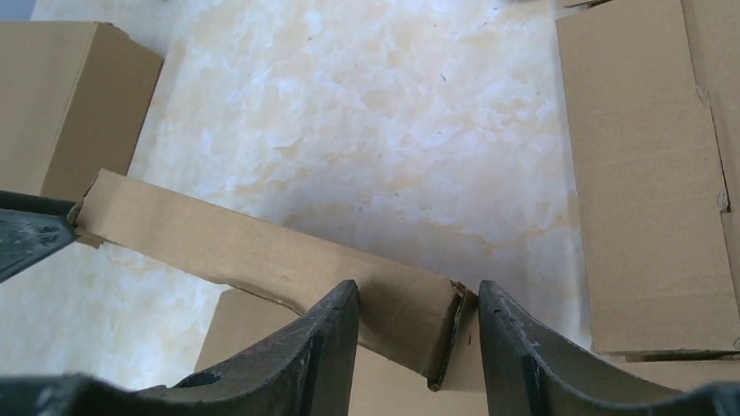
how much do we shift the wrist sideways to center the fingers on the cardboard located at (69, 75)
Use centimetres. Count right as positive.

-30.0

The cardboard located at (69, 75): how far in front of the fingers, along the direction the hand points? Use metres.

0.264

